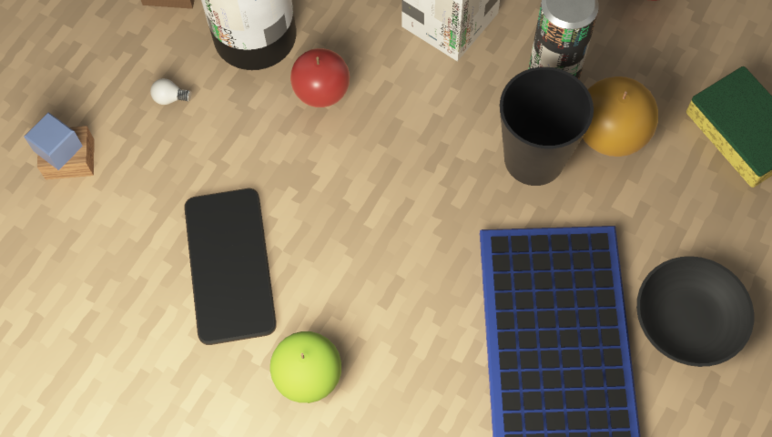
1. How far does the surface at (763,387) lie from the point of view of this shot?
Approx. 1.019 m.
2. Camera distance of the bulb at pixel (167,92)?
Approx. 1.127 m.
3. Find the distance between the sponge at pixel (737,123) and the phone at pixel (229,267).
Approx. 0.513 m.
